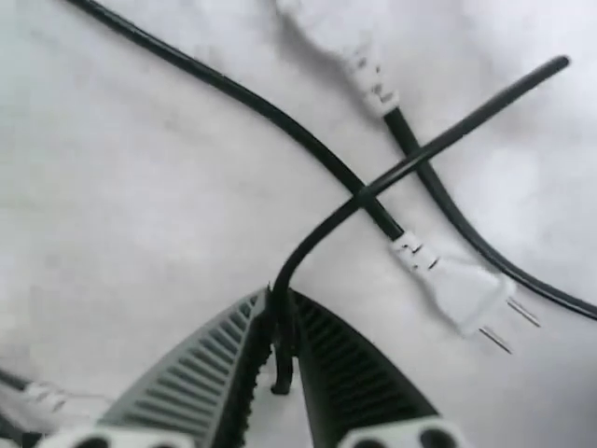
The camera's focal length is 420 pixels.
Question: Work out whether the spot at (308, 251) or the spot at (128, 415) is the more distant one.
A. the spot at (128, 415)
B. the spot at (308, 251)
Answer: B

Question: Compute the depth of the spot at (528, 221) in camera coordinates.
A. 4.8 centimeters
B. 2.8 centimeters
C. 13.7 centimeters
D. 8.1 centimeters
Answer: C

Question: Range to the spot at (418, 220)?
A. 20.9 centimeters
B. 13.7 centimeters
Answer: B

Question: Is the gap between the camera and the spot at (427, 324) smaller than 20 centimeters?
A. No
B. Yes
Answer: B

